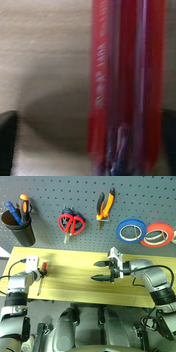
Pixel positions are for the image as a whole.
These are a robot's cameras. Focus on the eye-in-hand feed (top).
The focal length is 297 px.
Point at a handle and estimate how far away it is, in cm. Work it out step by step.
Position in the image: (126, 63)
Edge pixels: (89, 114), (160, 117)
Size in pixels = √((160 - 89)² + (117 - 114)²) = 71 px
Actual size ≈ 2.2 cm
Depth = focal length × actual size / size in pixels = 297 × 2.2 / 71 = 9.2 cm
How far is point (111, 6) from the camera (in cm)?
8.9
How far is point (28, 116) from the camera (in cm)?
10.8
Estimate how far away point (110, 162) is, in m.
0.089
